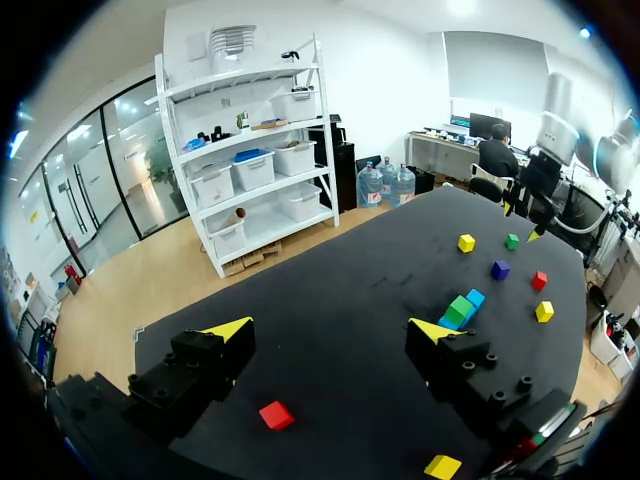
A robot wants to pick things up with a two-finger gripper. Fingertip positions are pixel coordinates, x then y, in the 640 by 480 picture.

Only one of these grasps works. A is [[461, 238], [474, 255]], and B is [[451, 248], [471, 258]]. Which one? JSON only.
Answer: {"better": "A", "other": "misses"}

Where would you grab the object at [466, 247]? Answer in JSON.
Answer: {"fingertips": [[455, 242], [475, 251]]}

